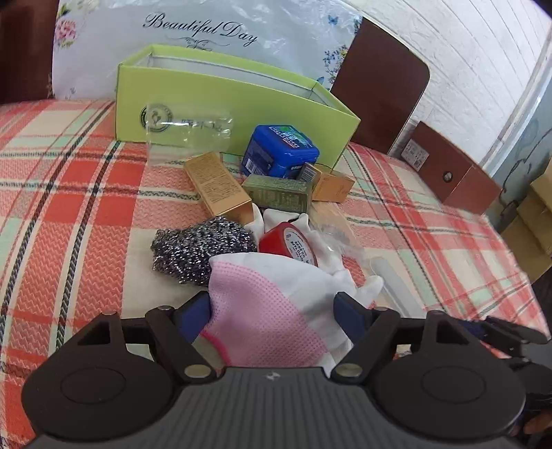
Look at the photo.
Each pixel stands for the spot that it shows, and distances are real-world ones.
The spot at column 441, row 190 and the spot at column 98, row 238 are 577 mm apart.
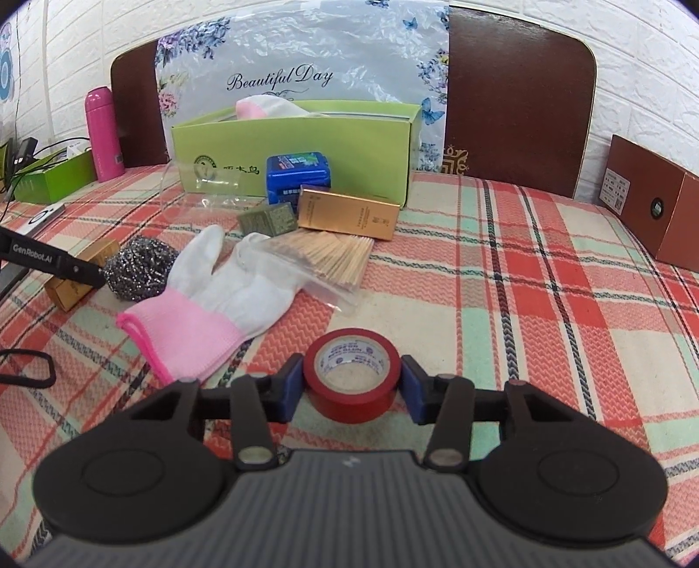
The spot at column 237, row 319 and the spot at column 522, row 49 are 448 mm apart.
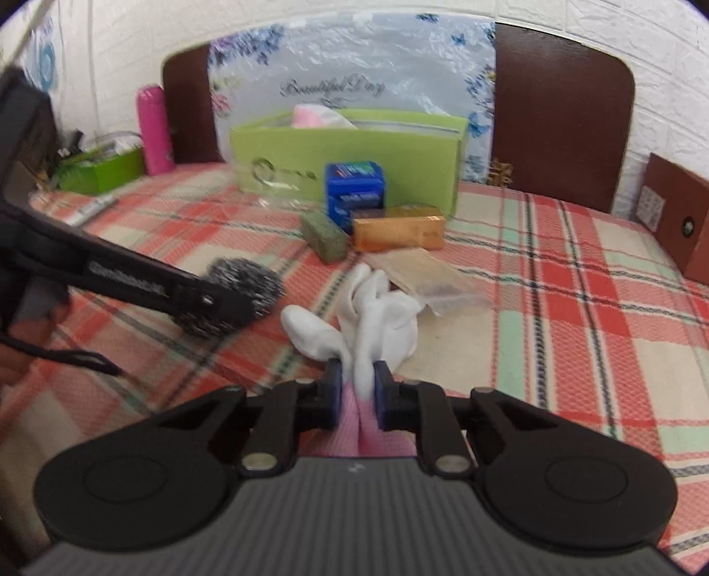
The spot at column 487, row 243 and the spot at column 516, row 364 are 151 mm apart.
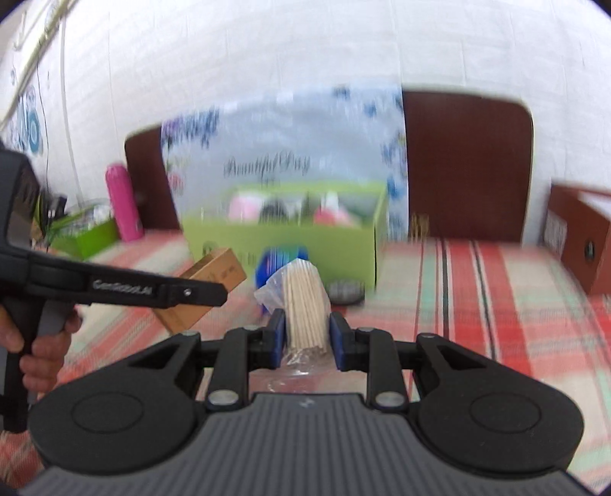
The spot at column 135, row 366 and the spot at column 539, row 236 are 553 mm apart.
